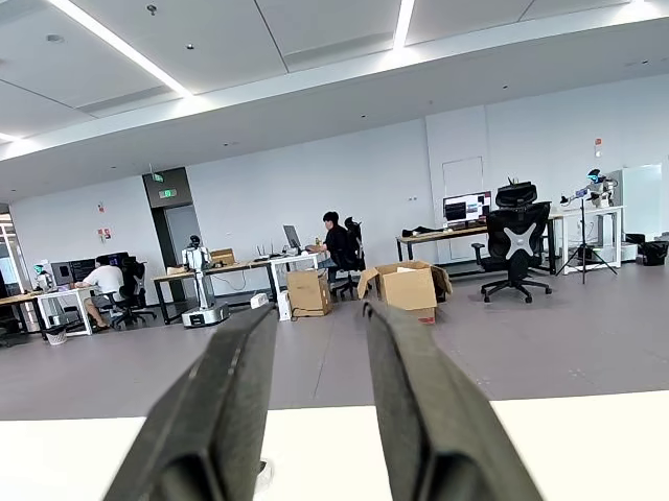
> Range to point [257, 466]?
7.5 cm.
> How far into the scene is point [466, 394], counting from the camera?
6.3 cm.
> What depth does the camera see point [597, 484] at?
28.5 cm.
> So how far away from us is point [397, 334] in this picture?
7.5 cm.
